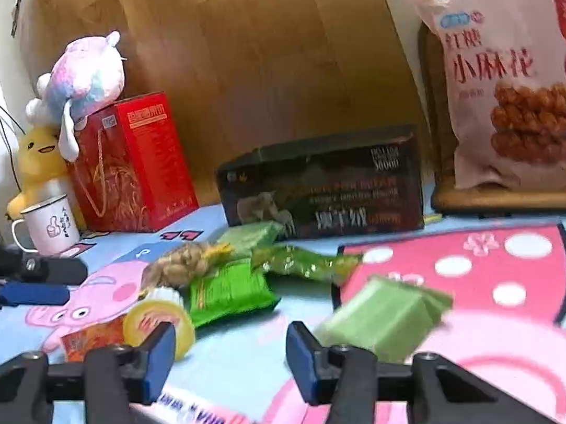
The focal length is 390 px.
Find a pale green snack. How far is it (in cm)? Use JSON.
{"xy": [390, 317], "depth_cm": 18.9}
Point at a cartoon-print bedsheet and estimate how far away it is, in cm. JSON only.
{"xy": [553, 319], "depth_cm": 15.7}
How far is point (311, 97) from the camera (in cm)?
48.1
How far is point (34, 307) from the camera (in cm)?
40.5
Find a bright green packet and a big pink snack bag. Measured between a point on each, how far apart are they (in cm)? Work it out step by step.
Bright green packet: pixel (237, 289), depth ≈ 27.8 cm
Big pink snack bag: pixel (535, 119), depth ≈ 26.9 cm
Gap in the image plane ≈ 32.0 cm
Depth gap = 27.8 - 26.9 = 0.9 cm
Straight-line distance = √(gap in the image plane² + depth gap²) = √(32.0² + 0.9²) = 32.0 cm
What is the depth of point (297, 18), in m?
0.430
